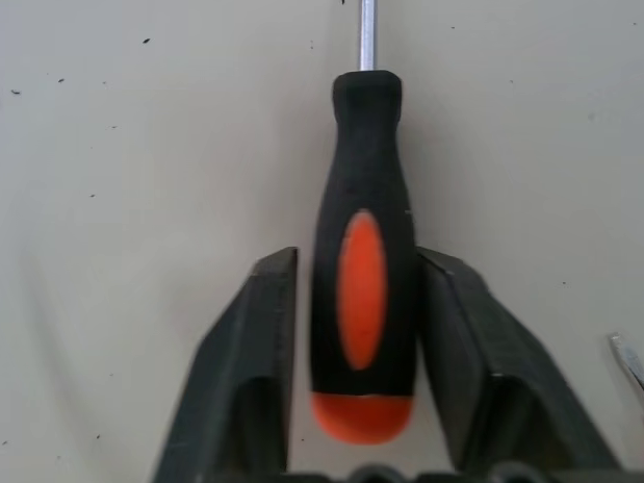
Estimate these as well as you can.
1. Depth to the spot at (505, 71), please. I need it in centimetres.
It's about 10.8 cm away.
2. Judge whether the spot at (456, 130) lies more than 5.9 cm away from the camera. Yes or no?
Yes
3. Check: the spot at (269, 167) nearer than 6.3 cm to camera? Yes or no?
No
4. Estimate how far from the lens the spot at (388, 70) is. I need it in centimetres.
About 10.8 cm.
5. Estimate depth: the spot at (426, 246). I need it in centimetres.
Somewhere near 9.1 cm.
